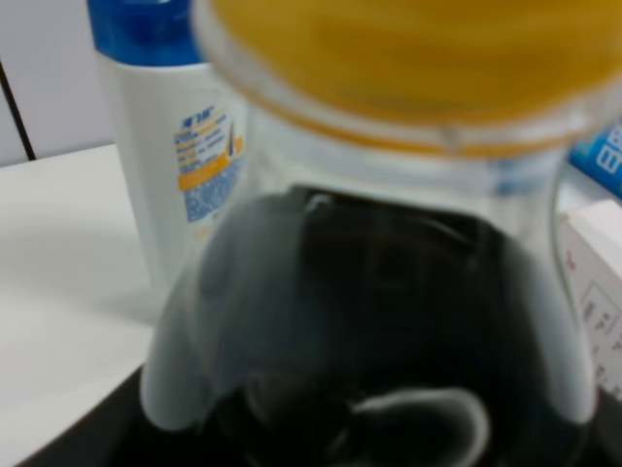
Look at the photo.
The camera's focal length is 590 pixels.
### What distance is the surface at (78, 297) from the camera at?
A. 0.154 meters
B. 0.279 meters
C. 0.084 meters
B

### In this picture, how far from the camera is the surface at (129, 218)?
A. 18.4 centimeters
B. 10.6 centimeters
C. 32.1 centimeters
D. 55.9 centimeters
C

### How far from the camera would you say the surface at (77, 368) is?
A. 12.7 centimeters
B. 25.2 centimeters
B

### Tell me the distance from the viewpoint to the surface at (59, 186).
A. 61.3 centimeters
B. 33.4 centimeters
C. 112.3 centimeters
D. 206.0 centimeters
B

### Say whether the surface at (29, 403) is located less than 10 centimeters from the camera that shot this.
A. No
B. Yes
A

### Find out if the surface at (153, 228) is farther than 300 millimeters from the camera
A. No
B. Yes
A

